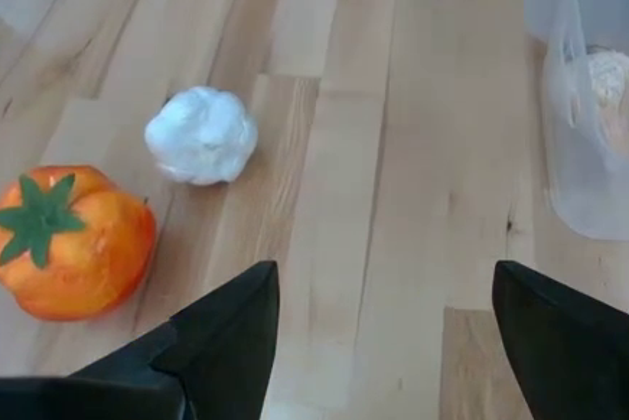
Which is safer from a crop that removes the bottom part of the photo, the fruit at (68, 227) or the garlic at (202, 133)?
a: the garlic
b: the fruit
a
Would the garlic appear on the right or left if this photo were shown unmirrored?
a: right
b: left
b
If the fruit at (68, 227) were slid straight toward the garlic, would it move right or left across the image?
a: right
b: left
a
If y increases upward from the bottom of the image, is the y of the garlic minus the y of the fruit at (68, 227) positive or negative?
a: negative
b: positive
b
